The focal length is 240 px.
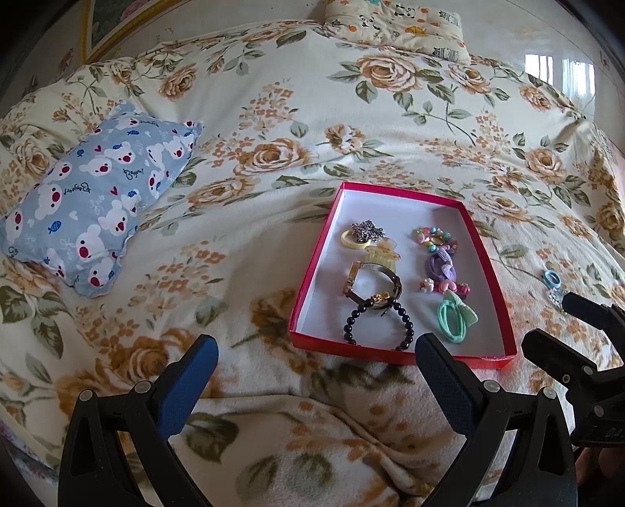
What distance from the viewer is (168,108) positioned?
1.704 ft

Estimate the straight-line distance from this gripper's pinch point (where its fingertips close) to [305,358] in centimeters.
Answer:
10.3

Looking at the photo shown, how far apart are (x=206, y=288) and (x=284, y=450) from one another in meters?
0.220

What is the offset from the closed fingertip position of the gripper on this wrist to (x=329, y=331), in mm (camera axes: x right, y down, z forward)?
(12, 25, 88)

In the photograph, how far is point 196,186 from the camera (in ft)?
1.709

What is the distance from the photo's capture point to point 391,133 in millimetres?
533

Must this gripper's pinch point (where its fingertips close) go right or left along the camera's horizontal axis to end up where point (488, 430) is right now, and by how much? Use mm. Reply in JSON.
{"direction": "right", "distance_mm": 49}

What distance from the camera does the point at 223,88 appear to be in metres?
0.493

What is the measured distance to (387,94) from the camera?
19.18 inches

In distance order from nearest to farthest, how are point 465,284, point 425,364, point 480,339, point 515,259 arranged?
point 425,364, point 480,339, point 465,284, point 515,259

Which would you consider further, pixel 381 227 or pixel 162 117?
pixel 162 117

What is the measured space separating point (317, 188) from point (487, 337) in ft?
1.264

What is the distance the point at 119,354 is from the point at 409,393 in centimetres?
33.9

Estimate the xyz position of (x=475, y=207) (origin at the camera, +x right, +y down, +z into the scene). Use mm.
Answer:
(306, -114, 381)

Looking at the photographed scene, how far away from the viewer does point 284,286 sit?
10.36 inches

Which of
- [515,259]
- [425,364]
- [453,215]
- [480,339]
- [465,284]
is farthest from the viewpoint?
[453,215]

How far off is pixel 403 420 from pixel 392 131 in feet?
2.019

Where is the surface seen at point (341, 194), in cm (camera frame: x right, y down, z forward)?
(4.1, -11.9, 38.0)

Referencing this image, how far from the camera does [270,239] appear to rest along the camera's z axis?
33.9cm

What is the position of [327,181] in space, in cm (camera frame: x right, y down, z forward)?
(2.3, -17.6, 47.8)

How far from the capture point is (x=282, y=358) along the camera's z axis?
22.1 centimetres

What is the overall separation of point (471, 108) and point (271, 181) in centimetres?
60.4

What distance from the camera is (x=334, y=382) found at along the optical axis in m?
0.201

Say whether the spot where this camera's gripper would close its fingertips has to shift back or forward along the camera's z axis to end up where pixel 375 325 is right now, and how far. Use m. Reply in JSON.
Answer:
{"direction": "forward", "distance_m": 0.089}

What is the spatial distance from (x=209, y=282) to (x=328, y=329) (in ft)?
0.583
